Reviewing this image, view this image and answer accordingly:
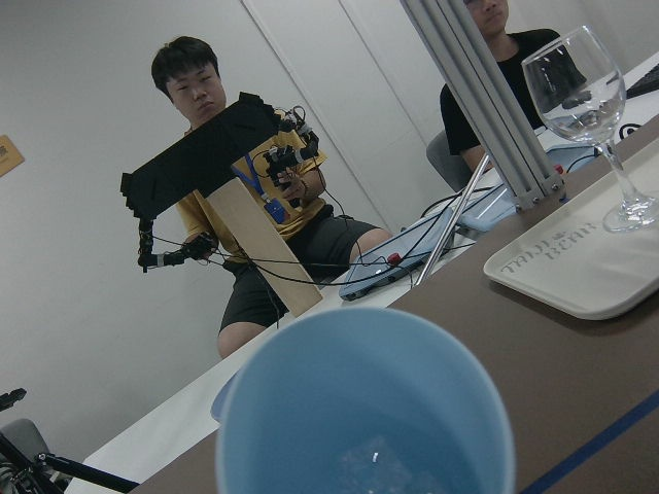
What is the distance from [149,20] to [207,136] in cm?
141.8

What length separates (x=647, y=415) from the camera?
0.944ft

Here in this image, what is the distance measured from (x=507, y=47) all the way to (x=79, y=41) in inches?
72.76

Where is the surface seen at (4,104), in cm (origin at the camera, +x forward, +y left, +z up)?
(215.2, 147.1, 65.7)

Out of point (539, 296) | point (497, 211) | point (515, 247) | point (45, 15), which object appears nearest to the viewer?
point (539, 296)

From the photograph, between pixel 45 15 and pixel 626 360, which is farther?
pixel 45 15

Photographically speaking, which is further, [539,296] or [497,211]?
[497,211]

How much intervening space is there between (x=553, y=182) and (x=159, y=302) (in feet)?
7.13

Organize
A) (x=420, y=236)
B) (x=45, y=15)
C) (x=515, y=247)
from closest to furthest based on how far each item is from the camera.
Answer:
(x=515, y=247)
(x=420, y=236)
(x=45, y=15)

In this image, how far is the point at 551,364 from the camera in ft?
1.24

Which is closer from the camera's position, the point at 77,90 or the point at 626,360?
the point at 626,360

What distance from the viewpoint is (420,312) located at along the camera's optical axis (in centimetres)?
60.0

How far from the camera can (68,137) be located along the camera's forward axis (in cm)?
222.8

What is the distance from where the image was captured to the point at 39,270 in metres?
2.30

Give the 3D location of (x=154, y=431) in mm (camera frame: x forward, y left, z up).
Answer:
(1169, 427, -445)

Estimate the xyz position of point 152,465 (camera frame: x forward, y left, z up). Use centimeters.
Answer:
(98.8, 36.6, -44.7)

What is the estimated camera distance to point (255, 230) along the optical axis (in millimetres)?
1226

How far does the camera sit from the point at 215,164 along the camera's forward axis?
3.876 feet

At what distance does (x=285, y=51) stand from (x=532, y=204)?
197.8cm

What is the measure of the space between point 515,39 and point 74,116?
1908 mm

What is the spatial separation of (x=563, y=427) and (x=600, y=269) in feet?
0.61

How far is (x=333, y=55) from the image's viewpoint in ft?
7.82

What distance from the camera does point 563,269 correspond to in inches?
18.93
